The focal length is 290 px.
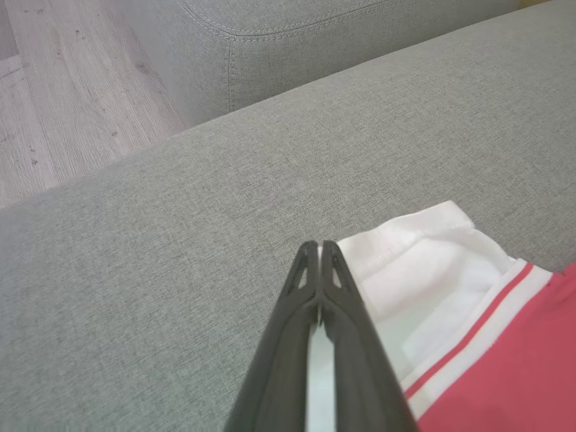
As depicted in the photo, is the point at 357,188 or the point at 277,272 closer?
the point at 277,272

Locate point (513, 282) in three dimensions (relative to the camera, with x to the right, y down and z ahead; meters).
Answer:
(0.119, 0.035, 0.140)

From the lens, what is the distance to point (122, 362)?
0.15 metres

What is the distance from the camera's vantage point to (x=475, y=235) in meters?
0.16

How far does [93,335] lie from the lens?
0.519ft

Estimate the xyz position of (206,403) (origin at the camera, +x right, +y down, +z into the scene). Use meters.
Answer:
(-0.040, 0.091, 0.142)

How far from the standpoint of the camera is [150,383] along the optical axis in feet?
0.48

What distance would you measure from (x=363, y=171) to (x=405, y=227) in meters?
0.05

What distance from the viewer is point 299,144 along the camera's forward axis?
0.21 m

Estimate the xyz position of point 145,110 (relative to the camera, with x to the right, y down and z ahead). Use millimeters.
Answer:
(-311, -233, 683)

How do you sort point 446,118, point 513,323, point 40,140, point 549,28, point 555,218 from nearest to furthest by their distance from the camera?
point 513,323, point 555,218, point 446,118, point 549,28, point 40,140

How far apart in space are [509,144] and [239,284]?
0.693ft

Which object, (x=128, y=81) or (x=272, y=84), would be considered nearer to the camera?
(x=272, y=84)

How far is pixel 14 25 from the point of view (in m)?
0.78

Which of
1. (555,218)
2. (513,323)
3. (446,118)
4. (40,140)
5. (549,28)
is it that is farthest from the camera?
(40,140)

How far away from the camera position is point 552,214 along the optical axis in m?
0.17

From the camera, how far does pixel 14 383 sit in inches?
5.94

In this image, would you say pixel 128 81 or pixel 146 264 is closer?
pixel 146 264

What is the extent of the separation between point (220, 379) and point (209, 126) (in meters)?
0.17

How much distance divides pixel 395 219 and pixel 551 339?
0.10m

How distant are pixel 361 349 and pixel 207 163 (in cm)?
17.4

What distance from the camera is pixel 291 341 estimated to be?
65 mm

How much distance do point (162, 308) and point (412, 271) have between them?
137mm
